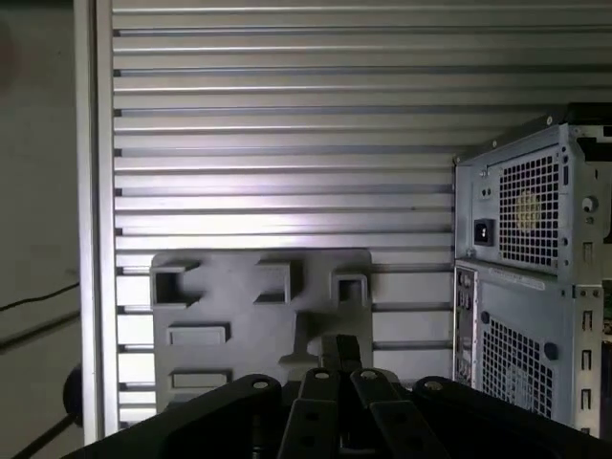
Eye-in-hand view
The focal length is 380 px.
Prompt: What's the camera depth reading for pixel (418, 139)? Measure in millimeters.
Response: 375

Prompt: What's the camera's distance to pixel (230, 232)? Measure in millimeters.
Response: 379

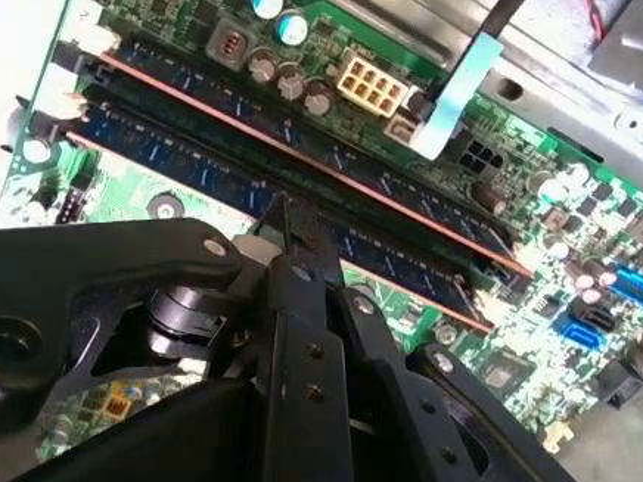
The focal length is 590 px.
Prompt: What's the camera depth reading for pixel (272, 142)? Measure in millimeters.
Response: 154

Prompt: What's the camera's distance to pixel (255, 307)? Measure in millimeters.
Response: 108

